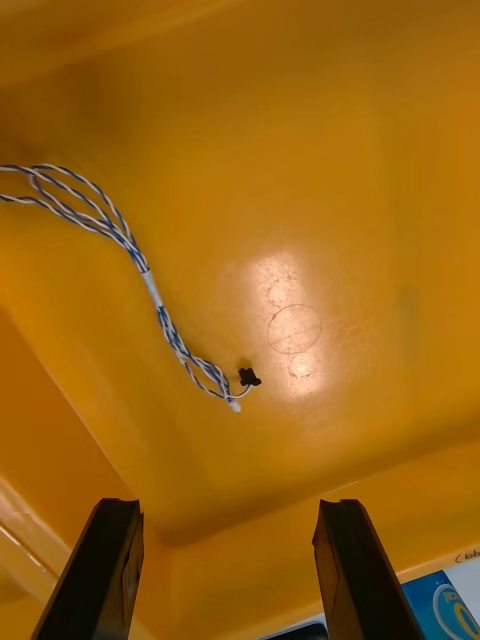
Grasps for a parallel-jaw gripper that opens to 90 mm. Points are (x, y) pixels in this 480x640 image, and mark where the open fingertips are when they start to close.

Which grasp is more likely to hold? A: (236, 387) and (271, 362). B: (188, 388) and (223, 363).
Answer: B

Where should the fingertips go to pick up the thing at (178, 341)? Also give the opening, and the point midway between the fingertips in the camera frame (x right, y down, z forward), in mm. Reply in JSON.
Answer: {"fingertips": [[162, 400], [227, 326]], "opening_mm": 59, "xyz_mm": [-21, 25, 218]}

